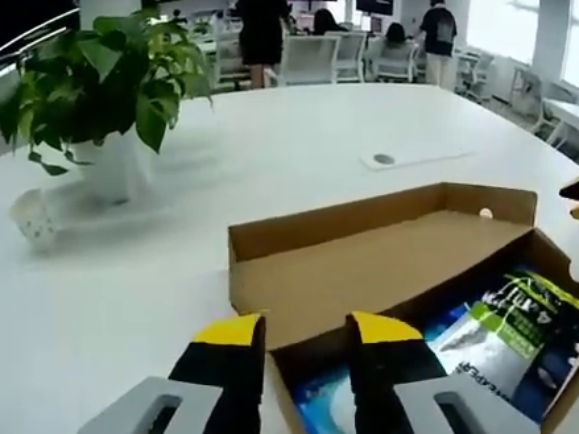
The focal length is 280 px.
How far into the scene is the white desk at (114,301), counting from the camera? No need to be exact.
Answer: 0.27 m.
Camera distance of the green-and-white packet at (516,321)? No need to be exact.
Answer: 0.16 m.
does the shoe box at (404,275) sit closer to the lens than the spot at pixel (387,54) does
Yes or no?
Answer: Yes.
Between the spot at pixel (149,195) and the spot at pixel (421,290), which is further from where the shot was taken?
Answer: The spot at pixel (149,195).
